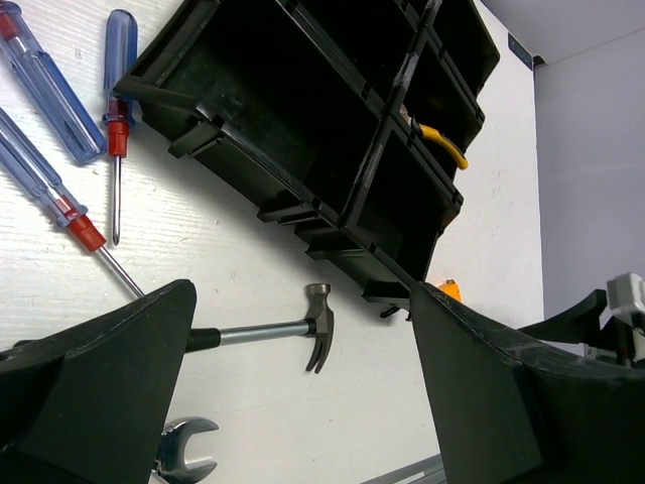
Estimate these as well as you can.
From what you can see on screen, is the hammer at x=320, y=324 up or down from the silver wrench at x=172, y=447?
up
Seen from the wrist camera, is moving the silver wrench at x=172, y=447 toward the hammer at x=320, y=324 a move to the right or to the left?
right
